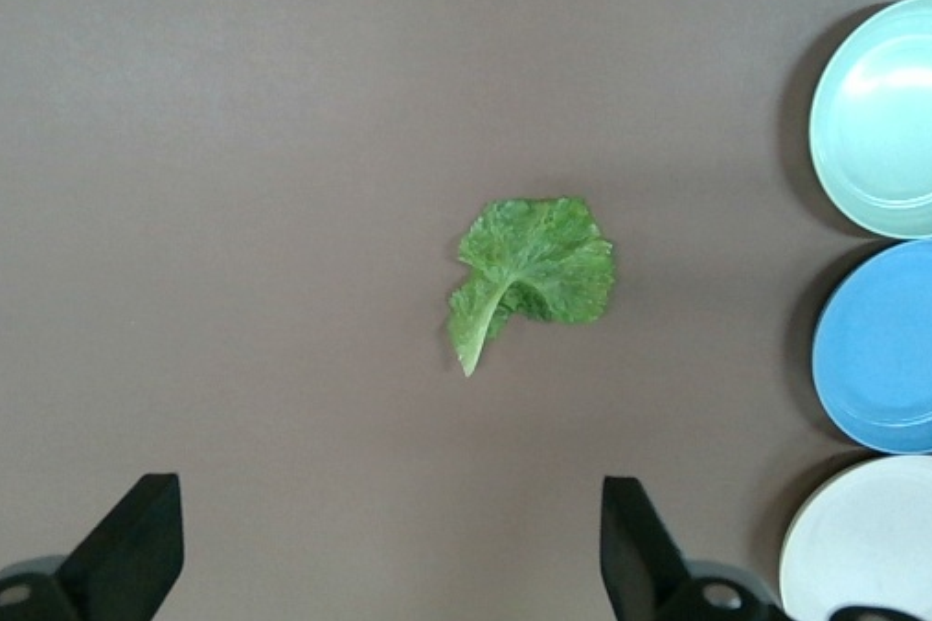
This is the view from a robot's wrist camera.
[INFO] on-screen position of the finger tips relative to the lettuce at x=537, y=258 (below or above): Below.
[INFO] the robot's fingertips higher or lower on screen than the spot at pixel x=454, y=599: Higher.
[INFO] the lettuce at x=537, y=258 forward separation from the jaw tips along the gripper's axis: 17.2 in.
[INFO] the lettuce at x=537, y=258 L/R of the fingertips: Right.
